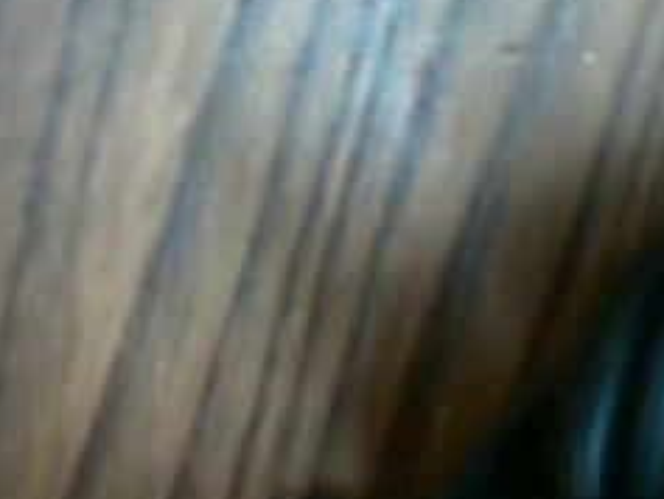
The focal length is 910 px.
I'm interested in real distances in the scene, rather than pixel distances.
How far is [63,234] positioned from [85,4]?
0.082ft

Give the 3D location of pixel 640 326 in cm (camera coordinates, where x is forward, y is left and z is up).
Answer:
(8.6, -3.0, -0.8)

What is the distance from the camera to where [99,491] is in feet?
0.35

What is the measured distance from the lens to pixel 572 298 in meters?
0.10

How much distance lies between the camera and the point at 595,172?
0.10 metres

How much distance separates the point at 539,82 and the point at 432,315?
2.8 cm

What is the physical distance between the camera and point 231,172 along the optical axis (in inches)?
4.03

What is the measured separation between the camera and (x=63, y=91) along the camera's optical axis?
10.5 centimetres

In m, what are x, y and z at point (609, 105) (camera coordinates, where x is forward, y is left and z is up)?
(0.094, -0.030, 0.016)

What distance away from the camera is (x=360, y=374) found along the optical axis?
0.10 meters

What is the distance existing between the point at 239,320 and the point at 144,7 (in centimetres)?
3.5

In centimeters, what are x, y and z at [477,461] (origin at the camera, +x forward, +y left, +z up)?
(9.5, -1.5, -2.2)

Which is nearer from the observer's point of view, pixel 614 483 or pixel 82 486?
pixel 614 483

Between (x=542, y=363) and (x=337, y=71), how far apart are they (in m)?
0.04

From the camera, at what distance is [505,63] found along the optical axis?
9.6 centimetres

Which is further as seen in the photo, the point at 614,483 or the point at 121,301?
the point at 121,301

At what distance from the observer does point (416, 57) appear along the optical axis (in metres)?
0.10

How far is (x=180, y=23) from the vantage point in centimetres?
10.2
